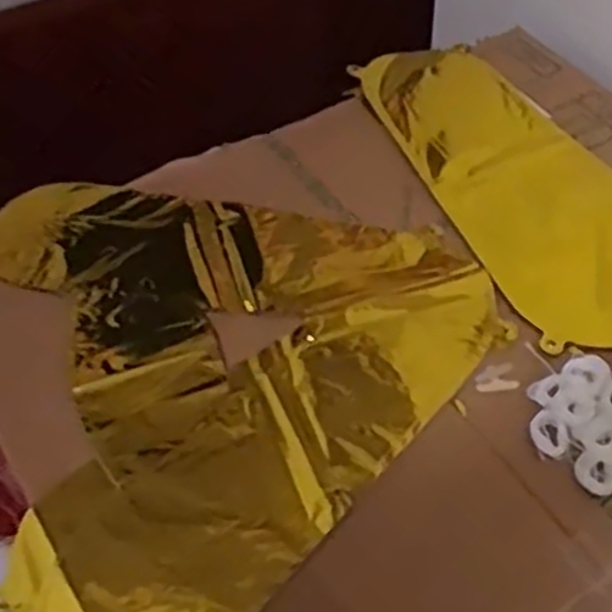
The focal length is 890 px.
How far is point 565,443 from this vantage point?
54.8 centimetres

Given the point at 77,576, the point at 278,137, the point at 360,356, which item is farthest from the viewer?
the point at 278,137

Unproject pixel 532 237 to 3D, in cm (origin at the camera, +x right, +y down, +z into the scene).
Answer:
(16.6, -5.1, 64.9)

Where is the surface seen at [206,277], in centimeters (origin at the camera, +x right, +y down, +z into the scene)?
(-7.2, -2.1, 64.8)

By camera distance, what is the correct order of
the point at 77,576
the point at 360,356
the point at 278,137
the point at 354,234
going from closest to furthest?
the point at 77,576 → the point at 360,356 → the point at 354,234 → the point at 278,137

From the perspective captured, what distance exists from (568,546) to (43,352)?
0.79 m

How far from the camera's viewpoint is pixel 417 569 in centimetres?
50.6

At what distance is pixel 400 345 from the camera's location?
603 millimetres

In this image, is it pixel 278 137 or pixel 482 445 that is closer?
pixel 482 445

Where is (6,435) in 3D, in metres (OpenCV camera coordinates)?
(-0.388, 0.168, 1.188)

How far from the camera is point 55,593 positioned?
51.8cm

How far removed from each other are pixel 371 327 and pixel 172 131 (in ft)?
2.05

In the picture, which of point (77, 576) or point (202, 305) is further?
point (202, 305)

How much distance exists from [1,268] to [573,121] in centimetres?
48.2

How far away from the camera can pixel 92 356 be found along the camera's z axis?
60.9 centimetres

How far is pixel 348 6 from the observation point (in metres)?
1.12

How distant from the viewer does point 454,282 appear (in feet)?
2.08

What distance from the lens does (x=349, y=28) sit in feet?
3.75

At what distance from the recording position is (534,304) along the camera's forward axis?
2.008ft

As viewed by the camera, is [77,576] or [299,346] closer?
[77,576]

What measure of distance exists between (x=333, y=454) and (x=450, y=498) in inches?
2.96

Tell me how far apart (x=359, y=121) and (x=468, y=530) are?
38.2 centimetres

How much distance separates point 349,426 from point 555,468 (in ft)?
0.42
